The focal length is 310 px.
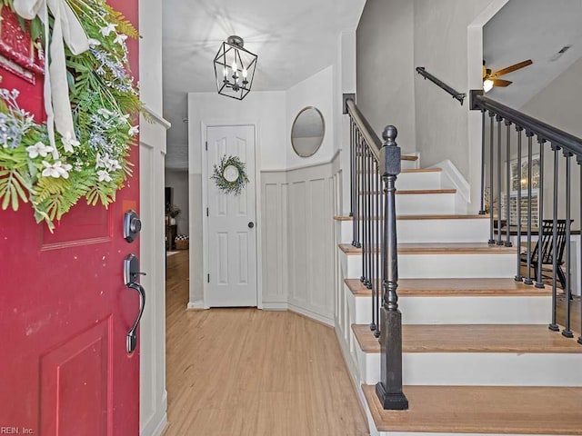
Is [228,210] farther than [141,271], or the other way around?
[228,210]

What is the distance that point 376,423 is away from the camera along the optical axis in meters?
1.14

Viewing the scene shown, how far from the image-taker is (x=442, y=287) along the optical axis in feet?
5.26

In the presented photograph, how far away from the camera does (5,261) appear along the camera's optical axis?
2.02ft

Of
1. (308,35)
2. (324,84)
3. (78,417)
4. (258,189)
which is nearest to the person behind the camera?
(78,417)

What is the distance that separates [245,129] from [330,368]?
2.67m

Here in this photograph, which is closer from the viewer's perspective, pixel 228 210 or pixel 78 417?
pixel 78 417

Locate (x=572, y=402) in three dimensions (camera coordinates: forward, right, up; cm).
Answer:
(121, 112, -73)

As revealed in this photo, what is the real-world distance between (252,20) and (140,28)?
126 cm

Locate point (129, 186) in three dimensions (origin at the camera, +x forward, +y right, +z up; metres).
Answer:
(1.10, -0.58, 0.11)

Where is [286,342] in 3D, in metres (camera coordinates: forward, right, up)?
(2.56, -0.03, -1.05)

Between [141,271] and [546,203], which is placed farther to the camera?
[546,203]

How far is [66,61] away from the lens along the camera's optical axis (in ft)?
2.37

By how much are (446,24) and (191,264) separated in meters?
3.55

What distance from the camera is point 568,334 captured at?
4.60ft

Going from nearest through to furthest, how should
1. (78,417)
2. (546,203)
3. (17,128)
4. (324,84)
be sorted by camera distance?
(17,128) → (78,417) → (324,84) → (546,203)

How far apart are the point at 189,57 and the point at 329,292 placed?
101 inches

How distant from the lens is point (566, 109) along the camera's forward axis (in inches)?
174

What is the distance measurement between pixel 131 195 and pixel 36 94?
0.48 meters

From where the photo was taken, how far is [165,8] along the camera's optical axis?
2160 millimetres

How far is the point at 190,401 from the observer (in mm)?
1758

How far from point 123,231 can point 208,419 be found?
118cm

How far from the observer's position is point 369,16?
356 cm
